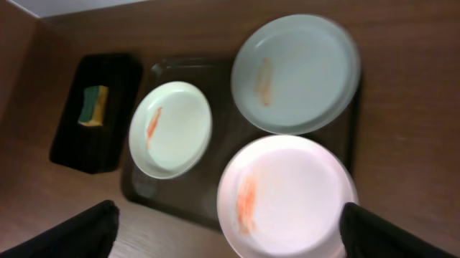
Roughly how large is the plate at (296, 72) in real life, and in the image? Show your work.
Real size ≈ 18.9 cm
Edges: (231, 74), (359, 74)
Size in pixels = 359 - 231 = 128 px
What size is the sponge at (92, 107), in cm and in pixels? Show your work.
Real size ≈ 9.6 cm
Edges: (89, 126), (96, 86)
Size in pixels = sqrt((96 - 89)^2 + (126 - 86)^2) = 41 px
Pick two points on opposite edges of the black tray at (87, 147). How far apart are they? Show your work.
Real size ≈ 27.4 cm
Edges: (80, 170), (112, 54)
Size in pixels = sqrt((112 - 80)^2 + (170 - 54)^2) = 120 px
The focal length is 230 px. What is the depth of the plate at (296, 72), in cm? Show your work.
Depth = focal length * real size / size in pixels = 230 * 18.9 / 128 = 34.0 cm
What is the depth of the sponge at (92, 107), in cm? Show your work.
Depth = focal length * real size / size in pixels = 230 * 9.6 / 41 = 53.9 cm
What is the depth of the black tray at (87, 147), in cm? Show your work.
Depth = focal length * real size / size in pixels = 230 * 27.4 / 120 = 52.5 cm
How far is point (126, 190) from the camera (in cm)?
47.0
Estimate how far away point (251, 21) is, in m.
0.446
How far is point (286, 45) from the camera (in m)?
0.375
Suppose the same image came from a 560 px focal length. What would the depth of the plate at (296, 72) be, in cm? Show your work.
Depth = focal length * real size / size in pixels = 560 * 18.9 / 128 = 82.7 cm
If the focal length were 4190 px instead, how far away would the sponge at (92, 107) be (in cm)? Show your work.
Depth = focal length * real size / size in pixels = 4190 * 9.6 / 41 = 981.1 cm
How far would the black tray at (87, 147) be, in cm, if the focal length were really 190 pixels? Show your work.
Depth = focal length * real size / size in pixels = 190 * 27.4 / 120 = 43.4 cm
